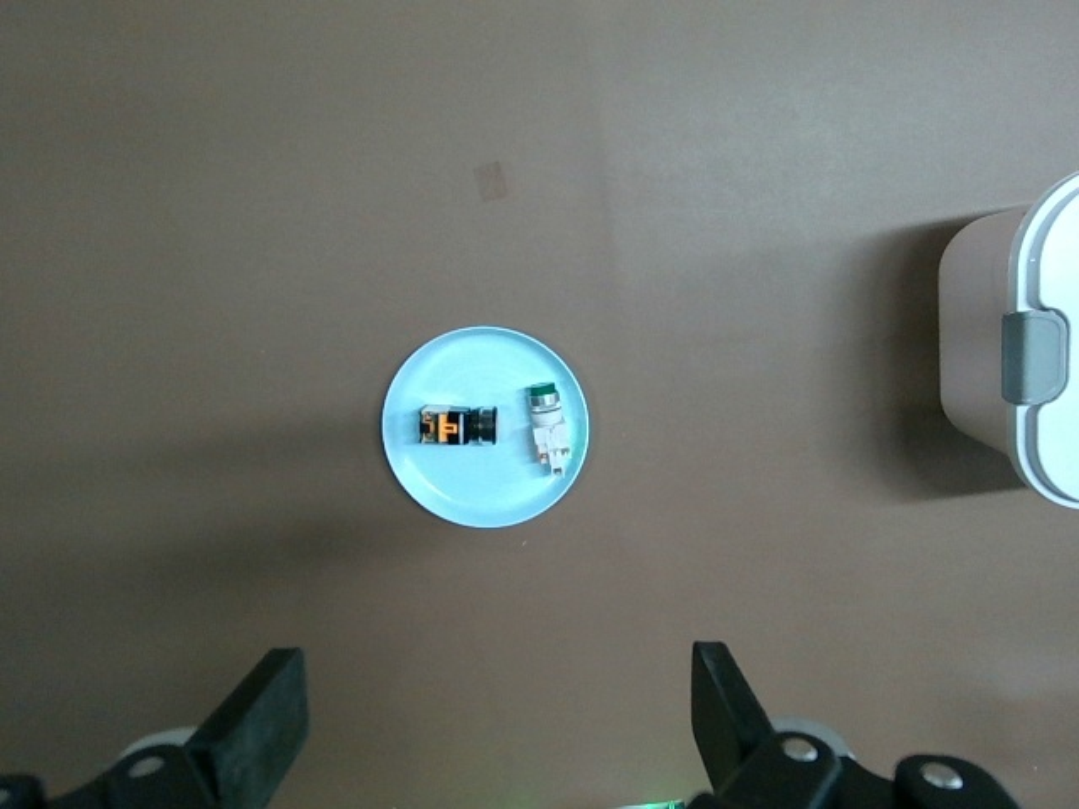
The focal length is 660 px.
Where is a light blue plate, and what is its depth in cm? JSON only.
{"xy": [481, 366], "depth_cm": 58.7}
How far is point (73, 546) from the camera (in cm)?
61.9
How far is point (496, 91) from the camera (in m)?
0.54
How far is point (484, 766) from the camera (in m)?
0.67
